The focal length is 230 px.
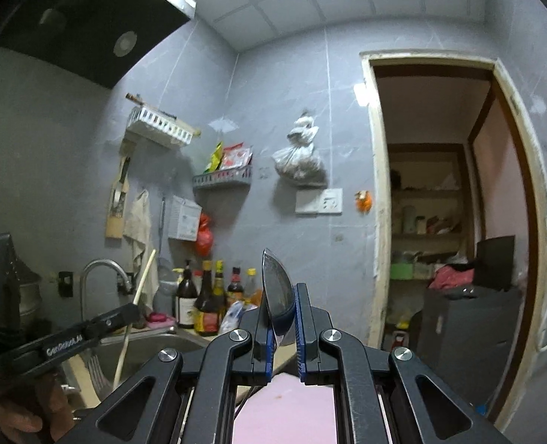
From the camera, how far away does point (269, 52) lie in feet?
3.528

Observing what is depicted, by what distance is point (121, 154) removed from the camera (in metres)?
0.660

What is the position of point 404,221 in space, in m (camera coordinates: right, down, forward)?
(1.127, -0.014, 1.767)

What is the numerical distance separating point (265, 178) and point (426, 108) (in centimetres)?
168.1

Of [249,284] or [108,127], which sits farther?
[249,284]

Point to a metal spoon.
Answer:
[278, 295]

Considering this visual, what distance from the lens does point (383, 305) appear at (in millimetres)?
671

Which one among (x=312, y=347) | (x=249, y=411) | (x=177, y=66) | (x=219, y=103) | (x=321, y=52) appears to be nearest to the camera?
(x=312, y=347)

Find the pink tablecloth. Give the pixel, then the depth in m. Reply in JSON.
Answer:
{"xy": [284, 419], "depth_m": 0.303}

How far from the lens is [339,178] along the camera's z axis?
78.6 cm

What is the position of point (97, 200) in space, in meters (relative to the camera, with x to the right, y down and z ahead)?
(-0.575, -0.076, 0.587)

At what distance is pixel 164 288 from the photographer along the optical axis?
0.787 meters

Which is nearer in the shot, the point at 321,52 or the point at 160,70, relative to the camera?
the point at 160,70

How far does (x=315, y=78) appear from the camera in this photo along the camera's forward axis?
89.9 centimetres

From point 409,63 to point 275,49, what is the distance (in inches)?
29.13

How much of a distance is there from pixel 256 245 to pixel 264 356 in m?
0.831

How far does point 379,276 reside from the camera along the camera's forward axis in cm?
68.0

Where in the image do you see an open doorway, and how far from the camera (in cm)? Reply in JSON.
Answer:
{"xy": [449, 221], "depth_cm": 157.2}

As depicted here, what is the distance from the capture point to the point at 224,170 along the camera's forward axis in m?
0.898

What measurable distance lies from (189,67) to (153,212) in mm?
729
